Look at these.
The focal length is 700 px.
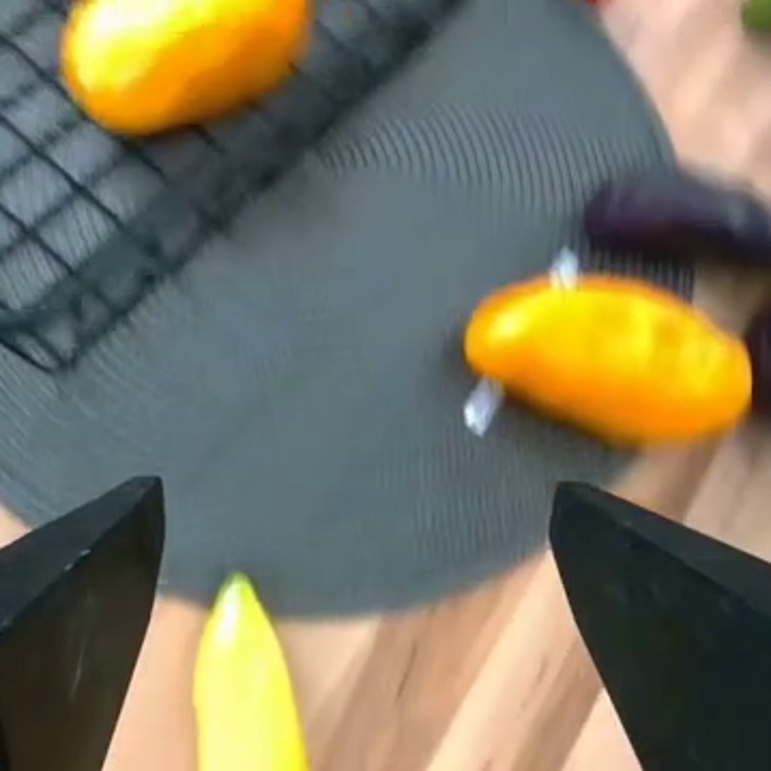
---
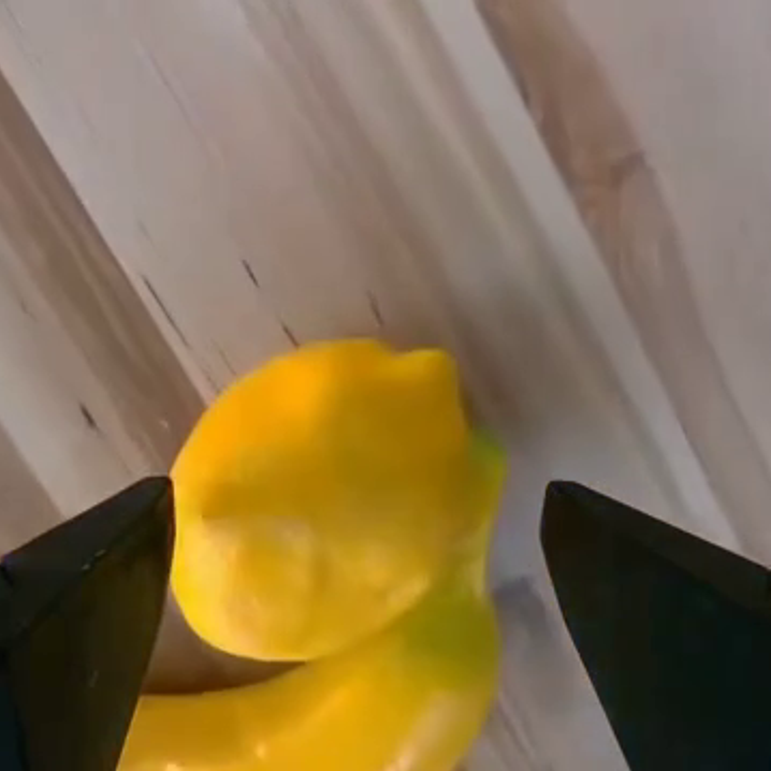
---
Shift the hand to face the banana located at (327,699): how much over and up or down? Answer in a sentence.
Translate 0.7 centimeters left and 4.9 centimeters down.
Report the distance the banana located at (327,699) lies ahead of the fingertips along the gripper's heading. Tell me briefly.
Still 1.2 centimeters.
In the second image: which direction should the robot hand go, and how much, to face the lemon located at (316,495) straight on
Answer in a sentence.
Translate 0.9 centimeters left and 0.1 centimeters up.
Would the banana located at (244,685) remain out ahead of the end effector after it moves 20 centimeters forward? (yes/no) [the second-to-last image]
No.
